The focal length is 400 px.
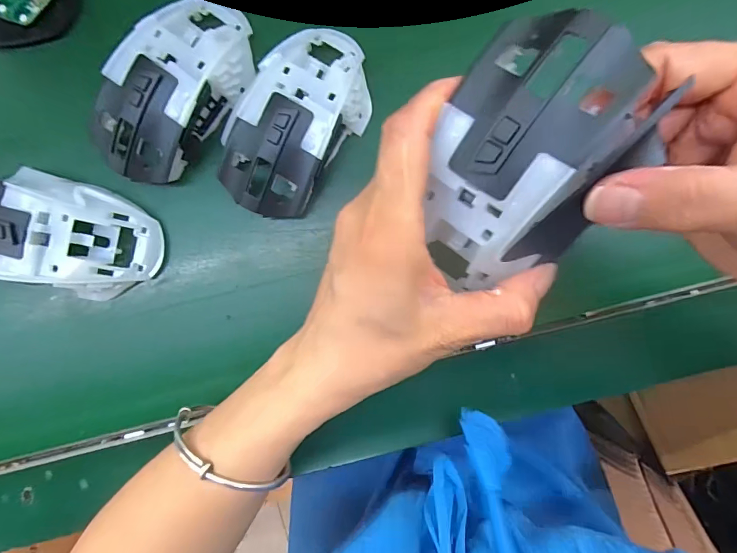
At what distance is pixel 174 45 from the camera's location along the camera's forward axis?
214 millimetres

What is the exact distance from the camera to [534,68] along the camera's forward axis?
0.448ft

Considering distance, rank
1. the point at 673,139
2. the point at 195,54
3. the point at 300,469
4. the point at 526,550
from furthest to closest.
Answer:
the point at 300,469 → the point at 195,54 → the point at 526,550 → the point at 673,139

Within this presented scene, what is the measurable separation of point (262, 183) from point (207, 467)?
0.488 ft

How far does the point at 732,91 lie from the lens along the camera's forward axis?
131 millimetres

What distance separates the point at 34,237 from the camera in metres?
0.213

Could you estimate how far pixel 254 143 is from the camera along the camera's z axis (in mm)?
218

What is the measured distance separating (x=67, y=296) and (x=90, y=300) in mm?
13

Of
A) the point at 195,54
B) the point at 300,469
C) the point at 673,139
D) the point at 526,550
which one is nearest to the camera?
the point at 673,139

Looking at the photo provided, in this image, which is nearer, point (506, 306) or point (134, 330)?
point (506, 306)

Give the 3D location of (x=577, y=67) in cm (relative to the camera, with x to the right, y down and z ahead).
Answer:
(7.0, -6.9, 13.2)

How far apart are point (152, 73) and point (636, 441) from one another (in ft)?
1.650

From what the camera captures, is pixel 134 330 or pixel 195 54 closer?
pixel 195 54

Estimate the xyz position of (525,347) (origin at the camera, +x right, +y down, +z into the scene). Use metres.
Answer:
(0.102, 0.046, 0.259)

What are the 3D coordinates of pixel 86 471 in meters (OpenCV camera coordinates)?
(-0.182, 0.126, 0.257)

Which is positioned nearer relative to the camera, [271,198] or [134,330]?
[271,198]

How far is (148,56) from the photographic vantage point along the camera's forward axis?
0.685 ft

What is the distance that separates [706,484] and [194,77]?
0.579m

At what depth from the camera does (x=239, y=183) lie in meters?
0.230

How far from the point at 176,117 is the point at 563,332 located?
0.266 m

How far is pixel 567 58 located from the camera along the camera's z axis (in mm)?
133

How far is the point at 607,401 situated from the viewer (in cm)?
43.1

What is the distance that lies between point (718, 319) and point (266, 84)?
0.311 m
